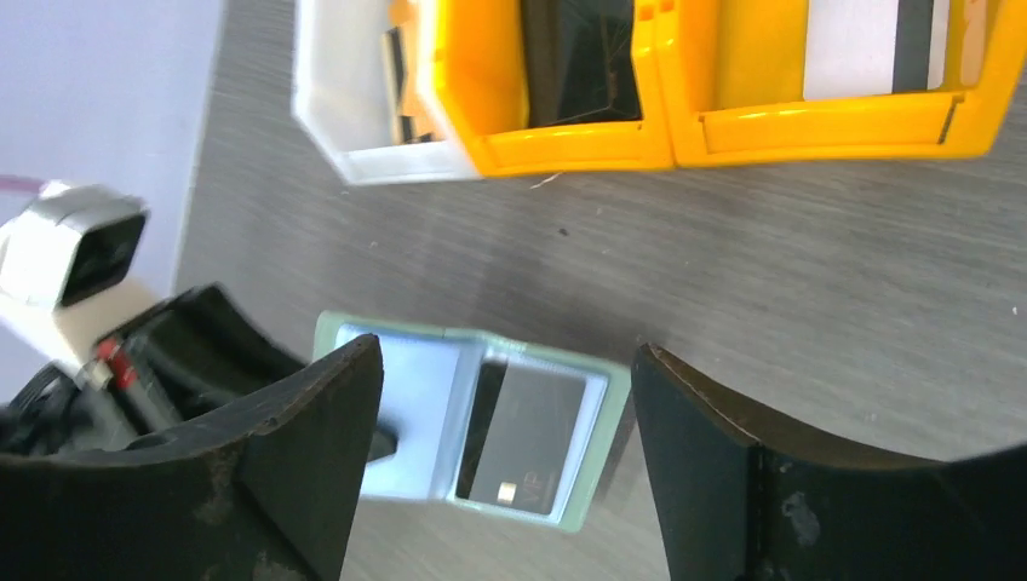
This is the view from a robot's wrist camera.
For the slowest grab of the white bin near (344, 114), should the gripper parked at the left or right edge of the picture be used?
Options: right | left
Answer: right
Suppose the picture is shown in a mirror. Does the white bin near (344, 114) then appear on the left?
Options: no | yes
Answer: no
